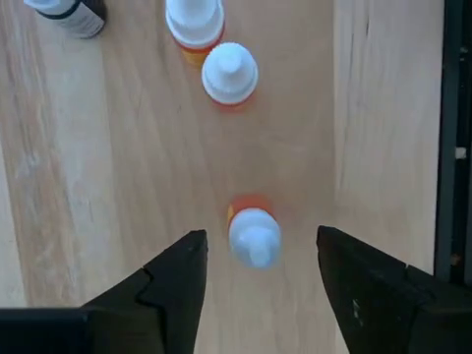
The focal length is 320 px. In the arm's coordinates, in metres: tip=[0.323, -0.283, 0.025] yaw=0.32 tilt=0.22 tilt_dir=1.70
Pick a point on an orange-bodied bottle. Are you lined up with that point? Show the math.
Orange-bodied bottle: pixel (254, 234)
Going straight down, the gripper lands at: (260, 236)
Offset right in the image ≈ -0.004 m
Offset up in the image ≈ 0.004 m
Image right, in the arm's axes = (cos(yaw), sin(yaw)) = (cos(0.32), sin(0.32)) = (0.949, 0.315)
Image up, in the arm's axes = (-sin(yaw), cos(yaw)) = (-0.315, 0.949)
Move = offset right · image right + offset up · image up = -0.004 · (0.949, 0.315) + 0.004 · (-0.315, 0.949) = (-0.005, 0.003) m
Goal = tip + move = (0.323, -0.283) + (-0.005, 0.003) = (0.318, -0.280) m
Distance to move = √((-0.005)² + 0.003²) = 0.006 m
Lined up (within 0.02 m)? 0.006 < 0.02, so yes
